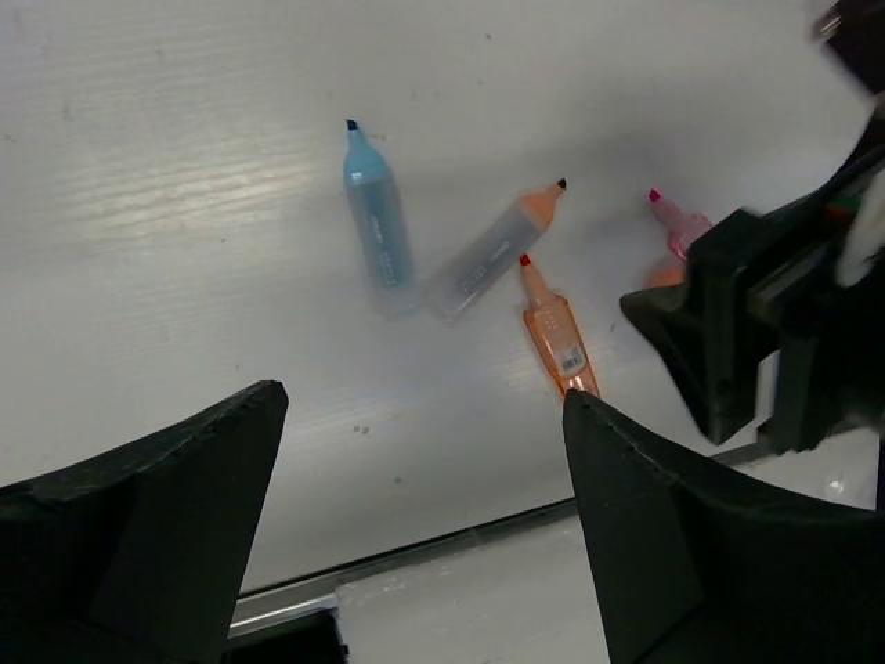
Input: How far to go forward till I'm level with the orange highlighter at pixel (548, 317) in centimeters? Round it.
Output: About 13 cm
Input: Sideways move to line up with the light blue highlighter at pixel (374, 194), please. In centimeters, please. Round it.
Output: 3 cm to the left
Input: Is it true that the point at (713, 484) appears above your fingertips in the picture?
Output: Nope
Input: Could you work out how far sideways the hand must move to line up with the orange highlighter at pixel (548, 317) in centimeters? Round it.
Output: 7 cm to the right
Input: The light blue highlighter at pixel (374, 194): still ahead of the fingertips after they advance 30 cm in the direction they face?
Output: Nope
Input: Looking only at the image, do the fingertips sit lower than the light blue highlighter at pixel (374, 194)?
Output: Yep
